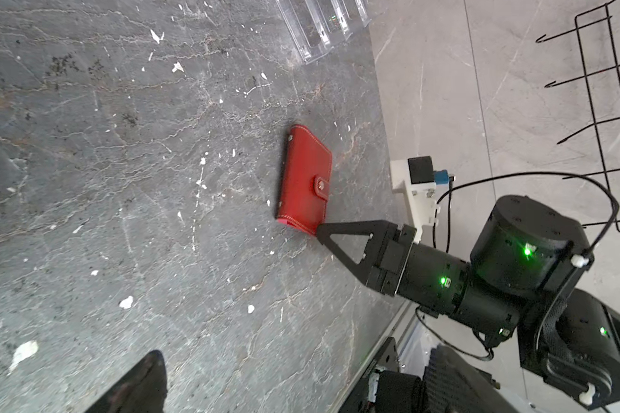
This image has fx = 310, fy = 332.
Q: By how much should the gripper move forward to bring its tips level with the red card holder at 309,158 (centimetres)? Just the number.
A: 28
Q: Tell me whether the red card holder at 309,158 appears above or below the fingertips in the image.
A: above
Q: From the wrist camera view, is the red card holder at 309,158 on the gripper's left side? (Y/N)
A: N
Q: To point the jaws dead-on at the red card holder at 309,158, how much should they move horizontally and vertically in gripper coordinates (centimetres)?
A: right by 1, down by 4
